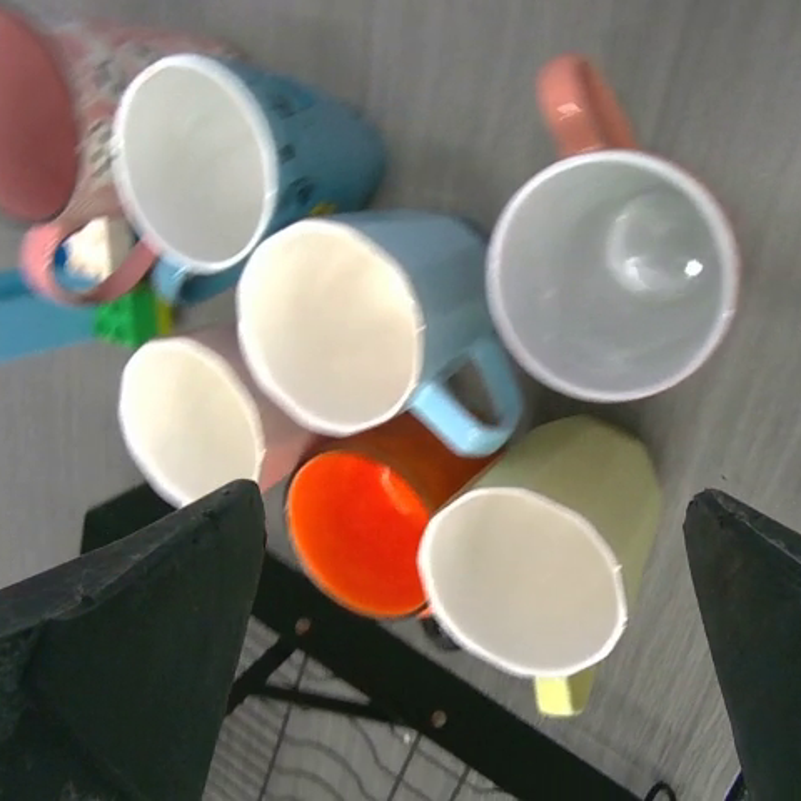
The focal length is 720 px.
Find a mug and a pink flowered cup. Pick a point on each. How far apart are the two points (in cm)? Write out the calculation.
Mug: pixel (361, 301), depth ≈ 26.5 cm
Pink flowered cup: pixel (35, 75), depth ≈ 29.1 cm
Offset across the image ≈ 16.8 cm
Depth offset = 29.1 - 26.5 = 2.6 cm
Straight-line distance = √(offset across the image² + depth offset²) = √(16.8² + 2.6²) = 17.0 cm
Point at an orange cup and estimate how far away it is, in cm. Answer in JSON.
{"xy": [384, 474], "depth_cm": 34.8}
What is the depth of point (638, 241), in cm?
32.6
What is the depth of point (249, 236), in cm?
31.3
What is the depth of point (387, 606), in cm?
34.7
